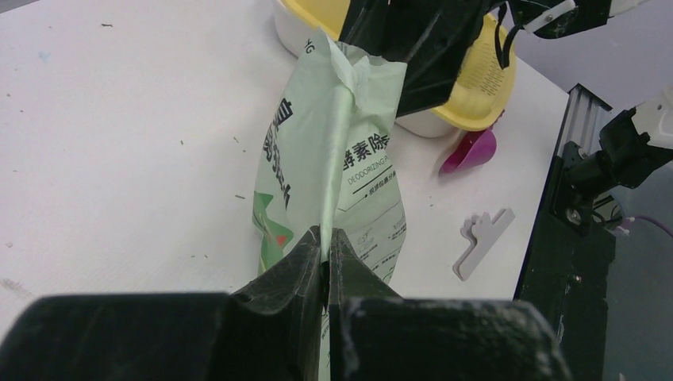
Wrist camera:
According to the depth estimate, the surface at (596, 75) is seventy-three centimetres from the camera.
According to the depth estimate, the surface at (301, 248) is eleven centimetres from the camera.
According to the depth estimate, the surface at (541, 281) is forty-seven centimetres from the camera.
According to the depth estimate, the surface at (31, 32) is forty centimetres from the camera.
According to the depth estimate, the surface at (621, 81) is seventy-one centimetres from the camera.
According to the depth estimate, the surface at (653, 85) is sixty-nine centimetres from the camera.
